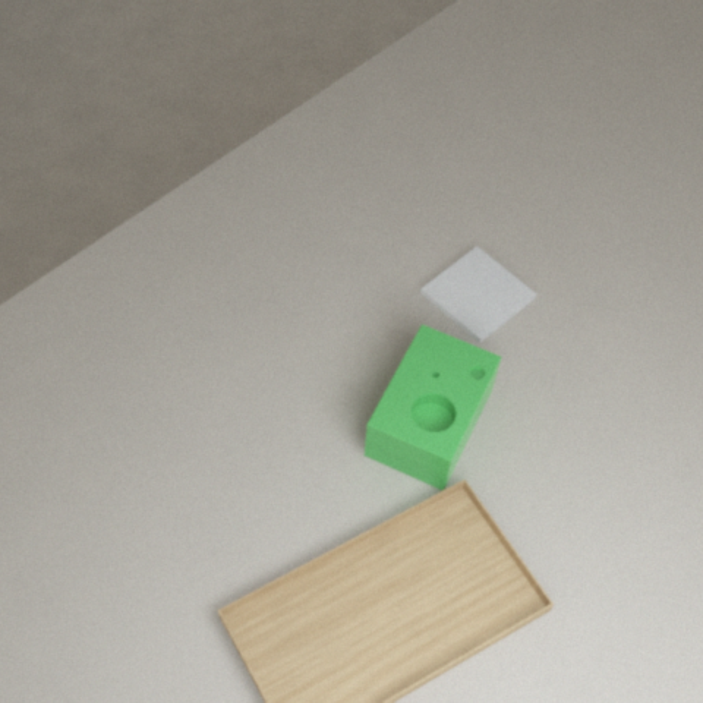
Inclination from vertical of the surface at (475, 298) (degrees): 90 deg
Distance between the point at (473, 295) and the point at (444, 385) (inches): 6 inches
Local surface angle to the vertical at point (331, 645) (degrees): 90 deg
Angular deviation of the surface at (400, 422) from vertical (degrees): 90 deg
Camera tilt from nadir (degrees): 33 deg
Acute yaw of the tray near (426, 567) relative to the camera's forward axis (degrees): 56 deg
